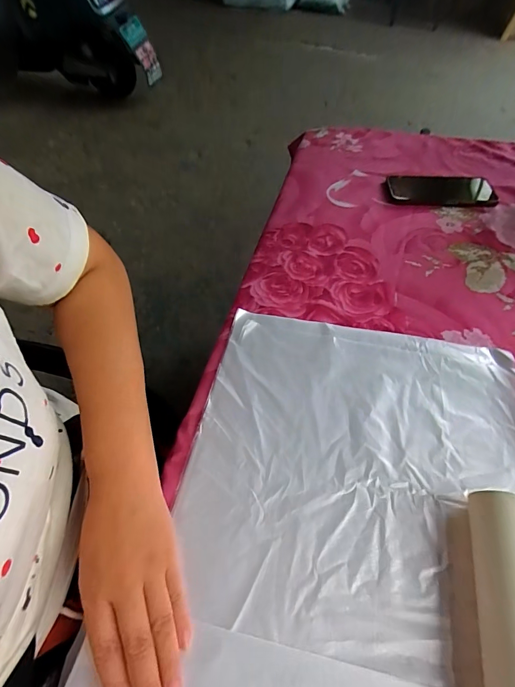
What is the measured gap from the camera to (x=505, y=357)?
0.39m

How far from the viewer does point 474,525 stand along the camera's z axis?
273 mm

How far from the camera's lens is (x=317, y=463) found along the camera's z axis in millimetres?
325

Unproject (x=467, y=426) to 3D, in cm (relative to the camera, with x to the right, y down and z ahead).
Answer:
(20.0, 7.9, 34.3)

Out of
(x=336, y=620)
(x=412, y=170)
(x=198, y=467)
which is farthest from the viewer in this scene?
(x=412, y=170)

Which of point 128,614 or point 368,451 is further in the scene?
point 368,451

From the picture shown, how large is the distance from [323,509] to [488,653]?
133 millimetres

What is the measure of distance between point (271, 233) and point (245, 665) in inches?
18.96

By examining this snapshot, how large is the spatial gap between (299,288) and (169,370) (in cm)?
73.4

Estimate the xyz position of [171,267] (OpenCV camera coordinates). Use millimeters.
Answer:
(-348, -308, 1459)

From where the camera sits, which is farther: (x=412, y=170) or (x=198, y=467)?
(x=412, y=170)

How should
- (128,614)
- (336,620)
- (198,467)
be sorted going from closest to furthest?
(128,614), (336,620), (198,467)

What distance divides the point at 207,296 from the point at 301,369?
3.146ft

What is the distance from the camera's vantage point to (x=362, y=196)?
58.0 centimetres

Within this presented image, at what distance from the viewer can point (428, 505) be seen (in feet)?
0.99

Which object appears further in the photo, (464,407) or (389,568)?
(464,407)

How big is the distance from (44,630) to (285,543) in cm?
18.5

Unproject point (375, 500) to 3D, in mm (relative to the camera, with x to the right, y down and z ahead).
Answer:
(100, 133, 305)

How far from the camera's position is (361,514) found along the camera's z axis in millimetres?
299

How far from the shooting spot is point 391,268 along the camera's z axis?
1.546 ft

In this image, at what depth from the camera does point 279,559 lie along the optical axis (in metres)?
0.28

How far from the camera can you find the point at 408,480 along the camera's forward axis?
12.36 inches

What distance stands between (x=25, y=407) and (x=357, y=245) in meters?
0.43
